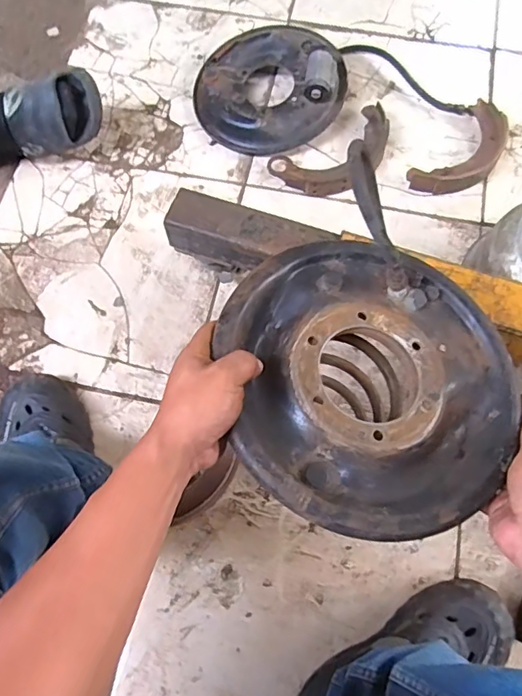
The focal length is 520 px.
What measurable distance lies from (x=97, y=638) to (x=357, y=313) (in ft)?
1.073

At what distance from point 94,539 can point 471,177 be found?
80.7cm

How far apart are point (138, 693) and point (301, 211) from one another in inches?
28.66

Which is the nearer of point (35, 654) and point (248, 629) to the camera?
point (35, 654)

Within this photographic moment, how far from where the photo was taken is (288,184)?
87.8cm

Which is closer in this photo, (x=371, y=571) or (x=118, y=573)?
(x=118, y=573)

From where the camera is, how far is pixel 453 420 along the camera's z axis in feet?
1.534

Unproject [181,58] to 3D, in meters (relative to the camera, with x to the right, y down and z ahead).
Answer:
(-0.151, -0.551, 0.991)

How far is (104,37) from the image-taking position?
1.011 meters

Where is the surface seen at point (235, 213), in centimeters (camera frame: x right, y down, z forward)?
(-3.4, -17.8, 68.8)

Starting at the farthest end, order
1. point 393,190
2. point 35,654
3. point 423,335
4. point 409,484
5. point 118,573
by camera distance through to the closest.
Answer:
1. point 393,190
2. point 423,335
3. point 409,484
4. point 118,573
5. point 35,654

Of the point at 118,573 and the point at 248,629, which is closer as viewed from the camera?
the point at 118,573

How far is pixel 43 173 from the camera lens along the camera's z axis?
91.1cm

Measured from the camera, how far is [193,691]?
630 mm

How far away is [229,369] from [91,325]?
476 millimetres

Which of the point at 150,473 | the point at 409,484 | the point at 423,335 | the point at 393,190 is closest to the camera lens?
the point at 150,473

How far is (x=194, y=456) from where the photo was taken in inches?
14.88

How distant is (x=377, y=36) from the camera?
3.301ft

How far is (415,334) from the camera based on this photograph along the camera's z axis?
1.589 feet

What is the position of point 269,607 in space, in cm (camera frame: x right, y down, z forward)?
(1.1, 33.1, 66.4)

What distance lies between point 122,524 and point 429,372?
0.949 ft

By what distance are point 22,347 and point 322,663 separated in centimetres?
61.0

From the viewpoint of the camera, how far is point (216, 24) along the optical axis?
1021mm
